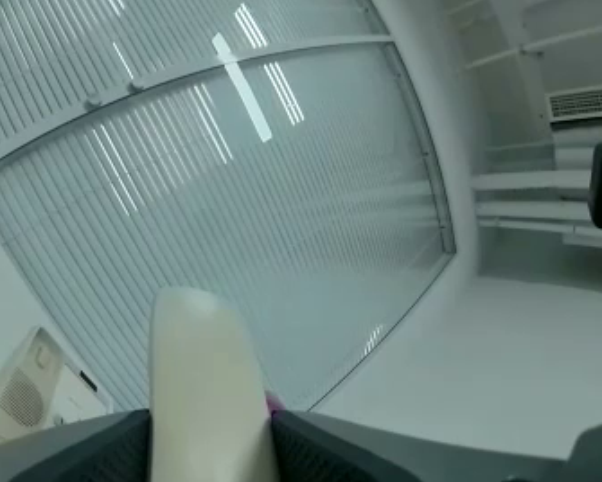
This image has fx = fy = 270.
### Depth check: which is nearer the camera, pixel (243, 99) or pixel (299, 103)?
pixel (243, 99)

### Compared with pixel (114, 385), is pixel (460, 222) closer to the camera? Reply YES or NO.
NO

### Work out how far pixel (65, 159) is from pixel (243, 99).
499 mm

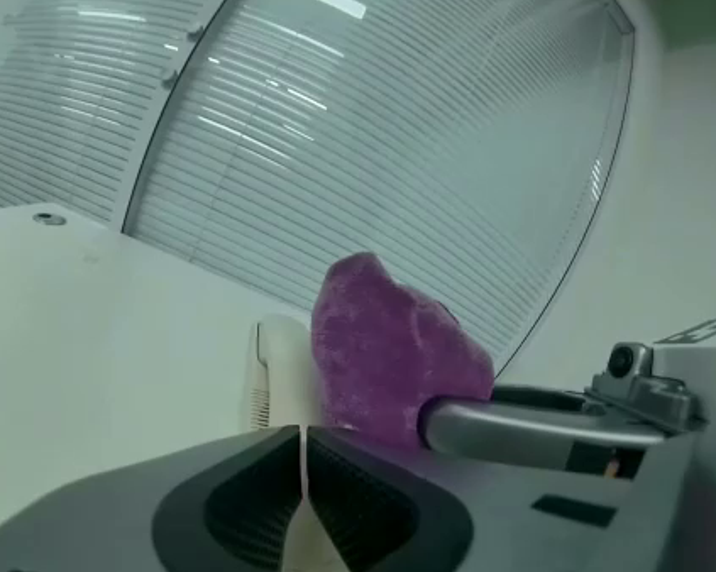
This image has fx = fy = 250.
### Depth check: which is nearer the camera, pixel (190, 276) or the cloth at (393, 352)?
the cloth at (393, 352)

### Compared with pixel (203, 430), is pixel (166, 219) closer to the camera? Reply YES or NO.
NO

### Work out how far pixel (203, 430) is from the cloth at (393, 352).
174 mm

